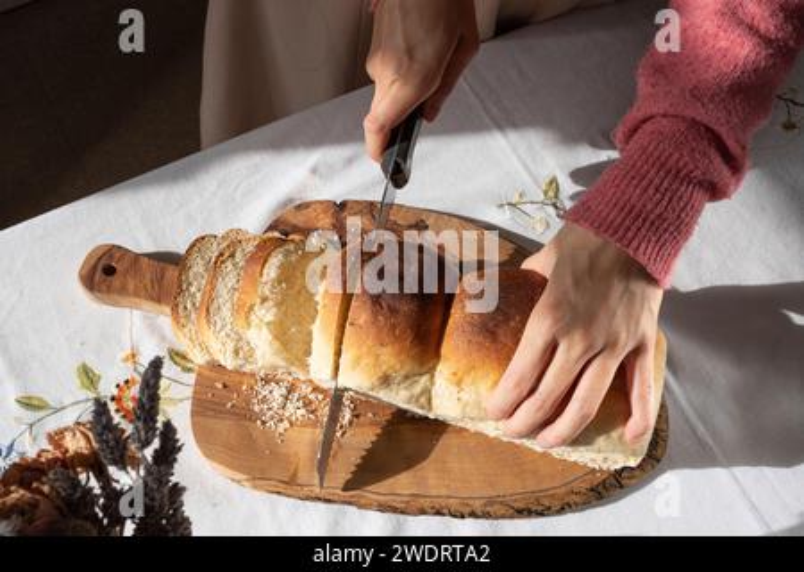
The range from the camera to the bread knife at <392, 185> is 0.886 metres.
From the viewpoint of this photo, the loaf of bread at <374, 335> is 0.835 metres away.
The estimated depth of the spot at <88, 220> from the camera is 0.961 metres.
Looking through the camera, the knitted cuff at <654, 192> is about 0.833 metres away.
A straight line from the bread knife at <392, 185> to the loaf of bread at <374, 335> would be 0.111 metres long.
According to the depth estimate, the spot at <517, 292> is 0.844 metres from the camera.
